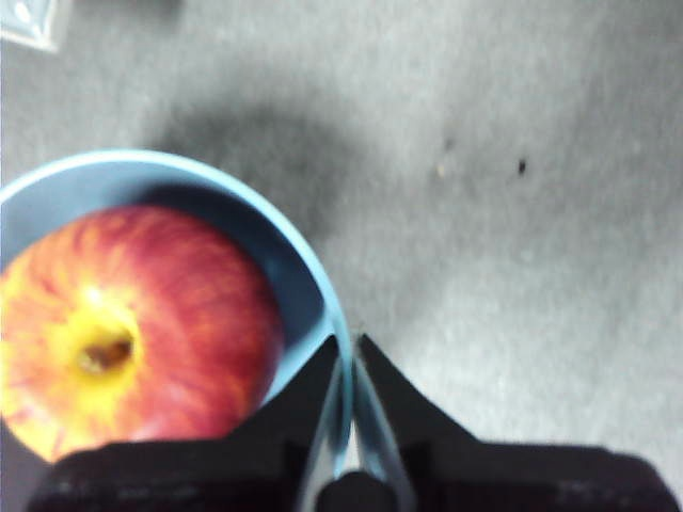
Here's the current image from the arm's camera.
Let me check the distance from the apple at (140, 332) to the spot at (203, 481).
0.074 meters
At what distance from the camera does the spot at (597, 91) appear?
0.147 meters
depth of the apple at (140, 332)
0.118 meters
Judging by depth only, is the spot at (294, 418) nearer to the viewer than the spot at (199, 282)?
Yes
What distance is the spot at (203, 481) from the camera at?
0.053 meters
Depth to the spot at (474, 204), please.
0.159 meters
